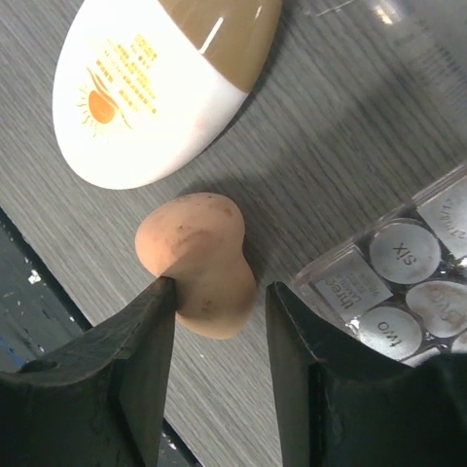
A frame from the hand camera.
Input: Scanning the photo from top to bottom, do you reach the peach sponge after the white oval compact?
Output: yes
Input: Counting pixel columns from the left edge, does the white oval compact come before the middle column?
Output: yes
